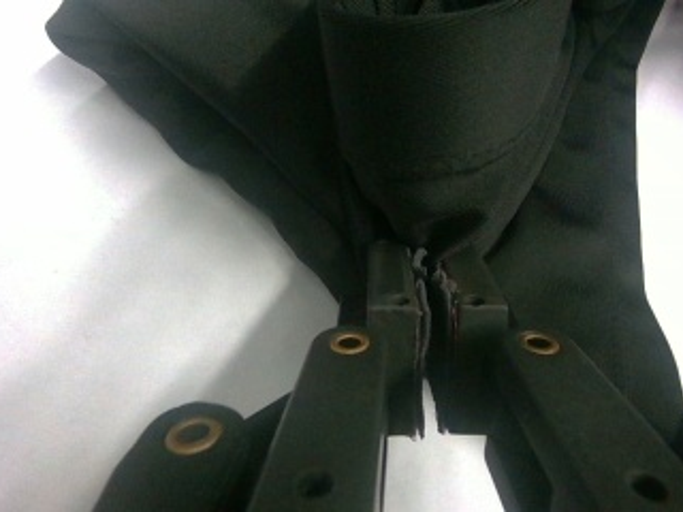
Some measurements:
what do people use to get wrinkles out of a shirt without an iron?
a clothes steamer

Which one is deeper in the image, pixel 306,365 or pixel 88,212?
pixel 88,212

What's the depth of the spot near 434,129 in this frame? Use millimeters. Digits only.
85

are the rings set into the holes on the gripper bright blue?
no, they're a brassy gold color.

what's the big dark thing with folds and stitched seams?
it's a piece of dark fabric, maybe a garment, bunched up on a white surface.

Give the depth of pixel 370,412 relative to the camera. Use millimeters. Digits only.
60

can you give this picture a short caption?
gripper fingers at a dark folded fabric

